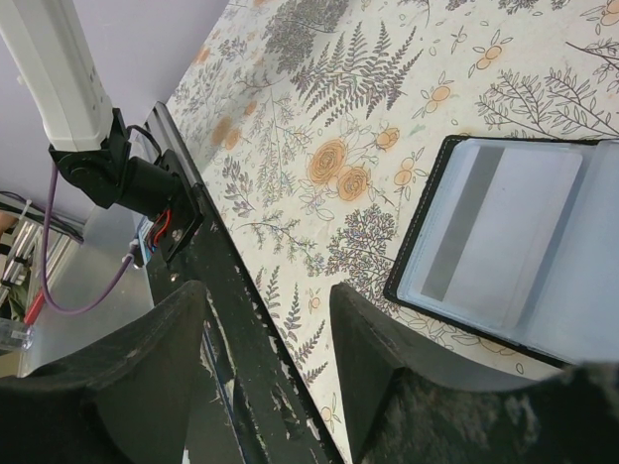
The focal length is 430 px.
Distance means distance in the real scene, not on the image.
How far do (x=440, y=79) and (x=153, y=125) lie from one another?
0.564 metres

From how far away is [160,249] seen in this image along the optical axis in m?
0.503

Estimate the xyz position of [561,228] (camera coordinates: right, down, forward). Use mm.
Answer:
(111, -1, 199)

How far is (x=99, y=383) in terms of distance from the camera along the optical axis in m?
0.058

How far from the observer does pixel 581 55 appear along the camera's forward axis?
235 millimetres

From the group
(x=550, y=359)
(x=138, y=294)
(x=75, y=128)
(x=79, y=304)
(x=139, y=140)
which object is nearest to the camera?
(x=550, y=359)

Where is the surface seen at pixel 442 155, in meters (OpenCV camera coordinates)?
(0.078, -0.046, 0.264)

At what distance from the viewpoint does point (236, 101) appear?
517 millimetres

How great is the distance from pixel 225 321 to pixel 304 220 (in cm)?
11.3

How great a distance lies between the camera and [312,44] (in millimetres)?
436

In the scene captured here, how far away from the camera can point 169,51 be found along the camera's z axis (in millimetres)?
721

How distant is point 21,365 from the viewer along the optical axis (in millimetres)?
803

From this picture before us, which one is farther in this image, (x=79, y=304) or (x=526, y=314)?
(x=79, y=304)

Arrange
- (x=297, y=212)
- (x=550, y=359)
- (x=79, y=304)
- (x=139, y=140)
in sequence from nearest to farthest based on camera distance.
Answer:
(x=550, y=359), (x=297, y=212), (x=79, y=304), (x=139, y=140)

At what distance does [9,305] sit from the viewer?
123.0 centimetres

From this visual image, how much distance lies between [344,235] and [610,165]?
0.156 m

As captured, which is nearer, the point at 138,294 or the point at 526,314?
the point at 526,314

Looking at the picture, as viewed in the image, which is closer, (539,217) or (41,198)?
(539,217)

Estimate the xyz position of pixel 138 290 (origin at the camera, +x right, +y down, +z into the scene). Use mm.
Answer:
(-214, 72, 516)

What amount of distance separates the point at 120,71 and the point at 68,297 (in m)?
0.404

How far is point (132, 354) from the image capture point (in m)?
0.078

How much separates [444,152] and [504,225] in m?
0.065

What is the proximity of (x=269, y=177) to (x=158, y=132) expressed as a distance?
0.377 m
